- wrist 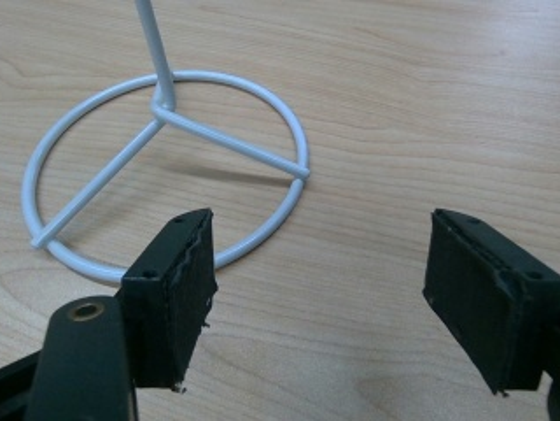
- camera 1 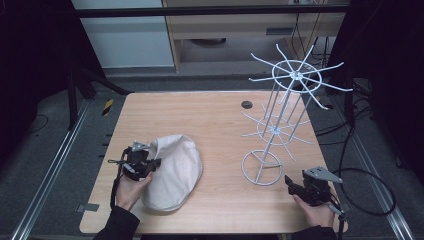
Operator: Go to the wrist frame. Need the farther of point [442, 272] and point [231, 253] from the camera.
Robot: Point [231, 253].
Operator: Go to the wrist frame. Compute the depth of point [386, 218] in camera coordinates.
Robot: ~0.167 m.
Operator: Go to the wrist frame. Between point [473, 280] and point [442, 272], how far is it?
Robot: ~0.014 m.
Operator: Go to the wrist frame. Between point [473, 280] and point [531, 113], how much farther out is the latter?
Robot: ~0.128 m.
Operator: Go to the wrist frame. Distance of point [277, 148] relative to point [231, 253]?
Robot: ~0.066 m.
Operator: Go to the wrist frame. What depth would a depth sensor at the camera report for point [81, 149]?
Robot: ~0.197 m.
